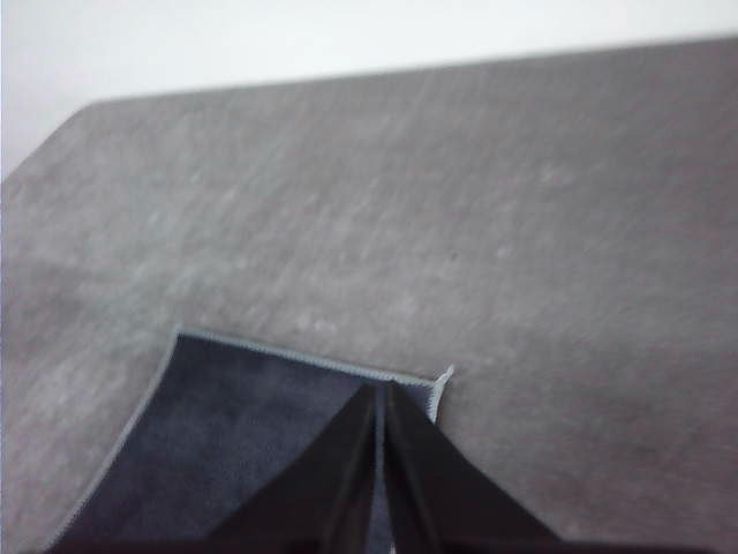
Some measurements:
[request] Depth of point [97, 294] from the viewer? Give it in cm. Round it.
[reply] 56 centimetres
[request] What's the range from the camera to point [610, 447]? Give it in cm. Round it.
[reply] 30 centimetres
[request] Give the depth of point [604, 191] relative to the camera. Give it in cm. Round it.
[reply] 42 centimetres
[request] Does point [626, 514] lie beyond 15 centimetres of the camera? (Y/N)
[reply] Y
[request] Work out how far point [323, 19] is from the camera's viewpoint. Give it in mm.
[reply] 645 millimetres
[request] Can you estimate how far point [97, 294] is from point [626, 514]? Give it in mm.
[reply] 531 millimetres
